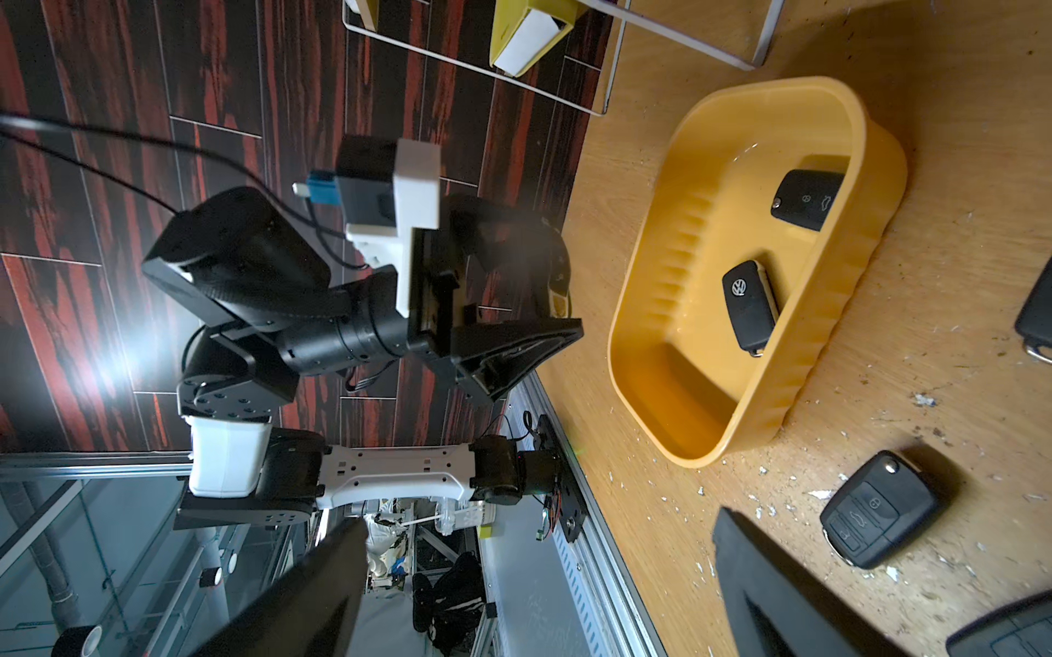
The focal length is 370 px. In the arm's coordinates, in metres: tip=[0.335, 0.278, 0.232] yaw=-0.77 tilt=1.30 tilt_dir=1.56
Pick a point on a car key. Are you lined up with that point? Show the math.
Car key: pixel (885, 502)
Where the gripper would land if lowered vertically: (979, 500)
Error right in the picture ~ -0.030 m
Error up in the picture ~ -0.004 m
Picture right, in the arm's axes = (cos(yaw), sin(yaw)) = (cos(-0.77), sin(-0.77)) = (0.718, -0.696)
Picture up, in the arm's axes = (-sin(yaw), cos(yaw)) = (0.696, 0.718)
Move = error right * picture right + error up * picture up = -0.030 * (0.718, -0.696) + (-0.004) * (0.696, 0.718) = (-0.024, 0.018) m
Goal = tip + move = (0.335, 0.278) + (-0.024, 0.018) = (0.311, 0.296) m
Length of the move = sqrt((-0.024)**2 + 0.018**2) = 0.030 m
Lined up (within 0.02 m)? 0.030 >= 0.02, so no
